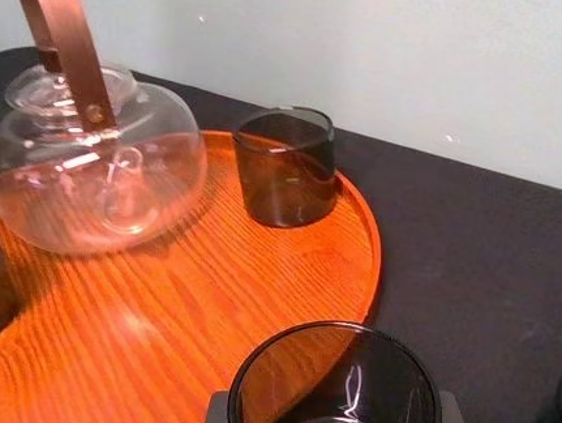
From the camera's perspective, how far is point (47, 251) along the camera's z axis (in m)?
0.34

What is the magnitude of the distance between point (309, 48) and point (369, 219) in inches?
8.87

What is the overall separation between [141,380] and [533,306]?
0.21 m

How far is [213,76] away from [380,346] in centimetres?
47.7

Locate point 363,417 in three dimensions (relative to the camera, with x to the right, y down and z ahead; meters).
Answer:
(0.032, 0.081, 0.194)

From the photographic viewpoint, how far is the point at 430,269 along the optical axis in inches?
11.91

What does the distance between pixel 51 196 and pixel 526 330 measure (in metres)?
0.28

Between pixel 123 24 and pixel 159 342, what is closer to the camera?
pixel 159 342

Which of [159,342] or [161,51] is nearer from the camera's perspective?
[159,342]

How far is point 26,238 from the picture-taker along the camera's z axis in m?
0.34

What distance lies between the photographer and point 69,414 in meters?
0.24

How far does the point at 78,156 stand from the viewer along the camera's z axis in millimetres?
309

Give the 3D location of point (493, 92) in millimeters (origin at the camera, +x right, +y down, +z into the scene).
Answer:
(159, -89, 380)

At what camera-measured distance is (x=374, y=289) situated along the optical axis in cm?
27.0

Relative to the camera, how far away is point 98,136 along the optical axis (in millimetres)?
309

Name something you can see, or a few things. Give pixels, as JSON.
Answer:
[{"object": "glass", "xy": [334, 396]}]

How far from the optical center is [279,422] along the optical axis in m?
0.19

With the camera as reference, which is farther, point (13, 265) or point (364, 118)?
point (364, 118)
